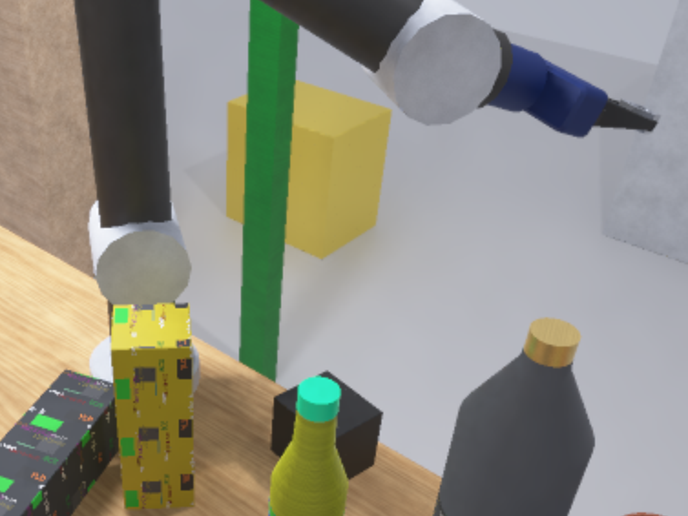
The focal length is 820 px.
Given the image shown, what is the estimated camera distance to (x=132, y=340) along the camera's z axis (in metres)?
0.663

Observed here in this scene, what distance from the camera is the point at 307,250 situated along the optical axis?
9.219 feet

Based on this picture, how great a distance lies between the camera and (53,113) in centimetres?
221.6

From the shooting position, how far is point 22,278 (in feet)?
3.508

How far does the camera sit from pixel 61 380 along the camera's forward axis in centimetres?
79.3

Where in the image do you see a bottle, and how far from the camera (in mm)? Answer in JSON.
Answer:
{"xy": [307, 507], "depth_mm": 602}

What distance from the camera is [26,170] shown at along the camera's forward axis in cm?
228.6

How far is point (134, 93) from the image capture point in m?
0.707
